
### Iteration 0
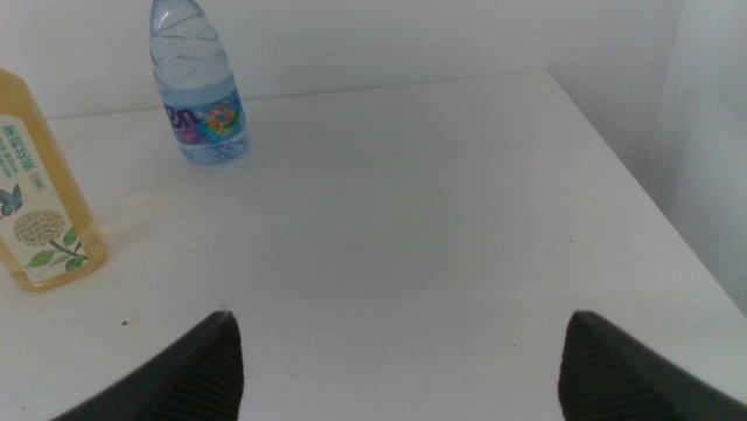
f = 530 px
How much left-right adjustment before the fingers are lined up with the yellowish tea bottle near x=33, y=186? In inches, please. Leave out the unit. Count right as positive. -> -8.7

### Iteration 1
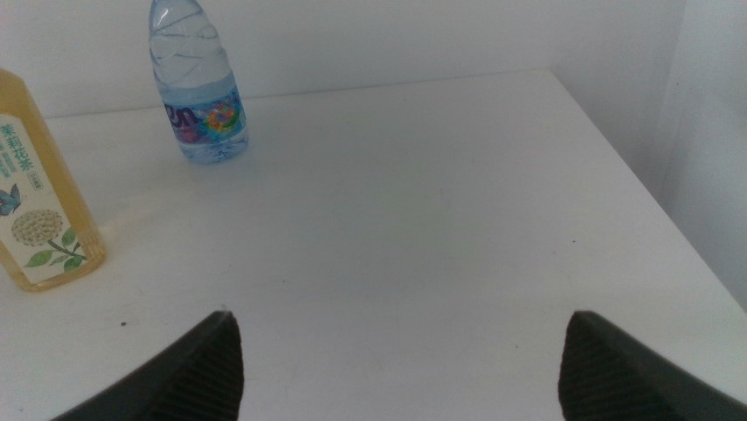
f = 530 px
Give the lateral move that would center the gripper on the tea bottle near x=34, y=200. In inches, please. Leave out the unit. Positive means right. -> -8.8

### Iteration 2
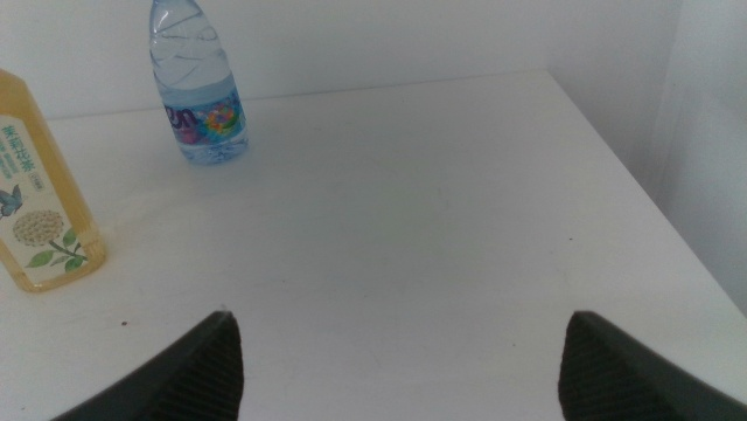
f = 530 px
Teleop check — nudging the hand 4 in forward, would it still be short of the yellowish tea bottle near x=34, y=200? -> yes
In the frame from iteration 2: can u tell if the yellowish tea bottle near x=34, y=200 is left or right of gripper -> left
